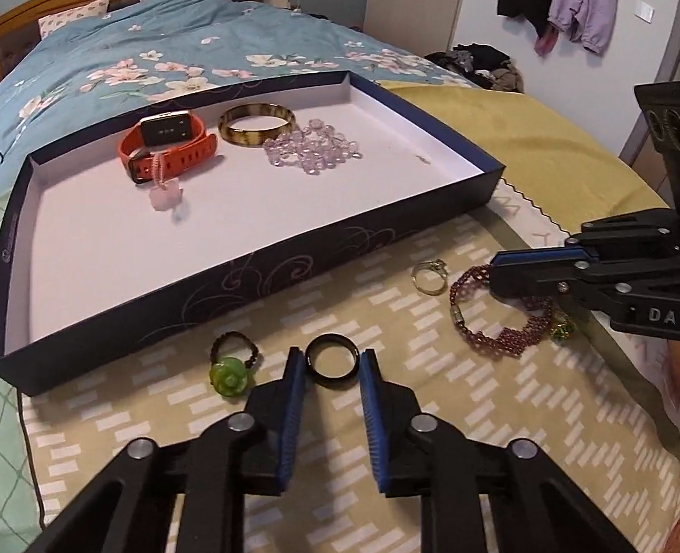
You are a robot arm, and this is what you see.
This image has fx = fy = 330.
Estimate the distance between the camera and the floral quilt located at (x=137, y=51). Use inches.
24.0 in.
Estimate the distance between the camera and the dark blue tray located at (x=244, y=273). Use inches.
5.0 in.
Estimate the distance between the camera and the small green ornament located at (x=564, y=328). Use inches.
5.9 in.
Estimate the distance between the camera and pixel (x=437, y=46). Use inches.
66.2 in.
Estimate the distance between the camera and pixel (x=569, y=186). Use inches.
10.4 in.
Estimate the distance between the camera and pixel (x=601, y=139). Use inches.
43.3 in.
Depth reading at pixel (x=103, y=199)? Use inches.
6.8 in.
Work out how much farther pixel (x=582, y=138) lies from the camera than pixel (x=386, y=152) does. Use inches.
5.0 in.
